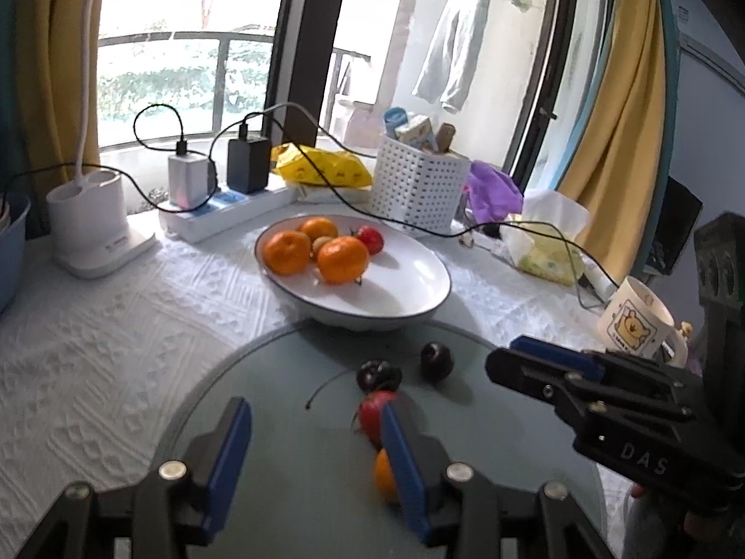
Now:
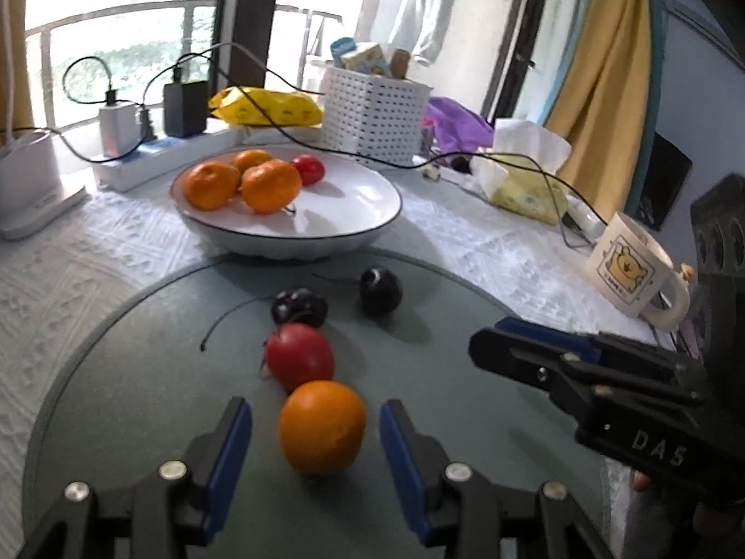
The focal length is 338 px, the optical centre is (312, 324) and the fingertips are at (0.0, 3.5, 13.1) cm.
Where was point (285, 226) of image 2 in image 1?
[355, 297]
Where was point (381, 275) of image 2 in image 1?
[439, 349]
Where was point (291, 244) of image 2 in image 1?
[369, 321]
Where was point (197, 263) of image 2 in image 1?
[282, 327]
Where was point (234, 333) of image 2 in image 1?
[334, 397]
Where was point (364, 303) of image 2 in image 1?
[424, 371]
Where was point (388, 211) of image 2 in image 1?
[442, 290]
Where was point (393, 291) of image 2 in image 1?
[447, 361]
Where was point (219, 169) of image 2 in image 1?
[297, 240]
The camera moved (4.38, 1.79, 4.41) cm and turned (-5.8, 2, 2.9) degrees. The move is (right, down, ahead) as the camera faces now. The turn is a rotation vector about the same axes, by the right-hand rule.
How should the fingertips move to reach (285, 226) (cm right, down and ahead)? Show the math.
Same point in image 1: (355, 297)
Lens distortion: small
With the camera's turn undone = (355, 297) rotated by (5.8, -2, -2.9) degrees = (341, 260)
Disparity in x = 341 - 285 = 56 px
Pixels from centre = 341 - 312 = 29 px
Depth = (focal length × move right - pixels from centre × move ahead) / disparity = (338 × 4.38 - 29 × 4.41) / 56 = (1480.44 - 127.89) / 56 = 1352.55 / 56 = 24.2 cm
Right of the camera ≈ -2.0 cm
Down from the camera ≈ -7.2 cm
Offset = (right, down, depth) - fingertips = (-2.0, -7.2, 24.2) - (0.0, 3.5, 13.1) = (-2.0, -10.7, 11.1) cm
Between the fingers? no
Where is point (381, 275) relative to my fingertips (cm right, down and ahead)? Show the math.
Same point in image 1: (439, 349)
Lens distortion: too large to triangulate
Depth ≈ 18.2 cm
Right of the camera = (x - centre x) × depth / focal length = (381 - 312) × 18.2 / 338 = 3.7 cm
Down from the camera = (y - centre y) × depth / focal length = (275 - 324) × 18.2 / 338 = -2.6 cm
Offset = (right, down, depth) - fingertips = (3.7, -2.6, 18.2) - (0.0, 3.5, 13.1) = (3.7, -6.1, 5.1) cm
Between the fingers? no
